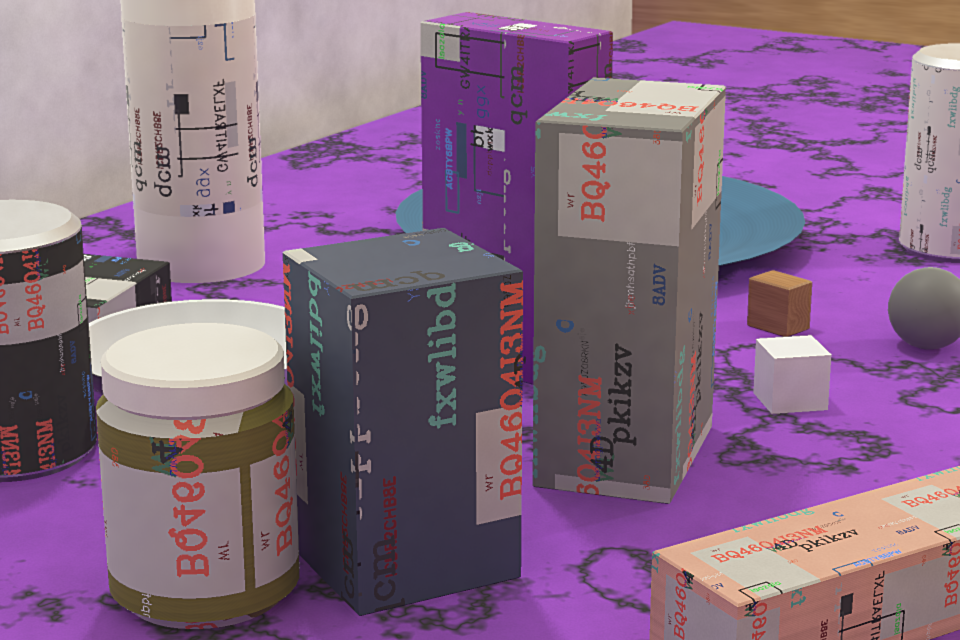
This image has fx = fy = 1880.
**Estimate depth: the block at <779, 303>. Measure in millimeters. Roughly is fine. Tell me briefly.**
Somewhere near 998 mm.

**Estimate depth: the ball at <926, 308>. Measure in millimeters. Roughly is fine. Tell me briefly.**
Somewhere near 959 mm.

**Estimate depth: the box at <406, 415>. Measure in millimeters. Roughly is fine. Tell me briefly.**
Somewhere near 687 mm.

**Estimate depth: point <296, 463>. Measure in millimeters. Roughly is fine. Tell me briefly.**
Somewhere near 738 mm.

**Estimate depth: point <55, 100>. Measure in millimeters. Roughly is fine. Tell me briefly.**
Somewhere near 1263 mm.

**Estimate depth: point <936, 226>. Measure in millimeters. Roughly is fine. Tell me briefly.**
Somewhere near 1122 mm.

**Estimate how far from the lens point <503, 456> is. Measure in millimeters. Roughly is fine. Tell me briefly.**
Roughly 713 mm from the viewpoint.

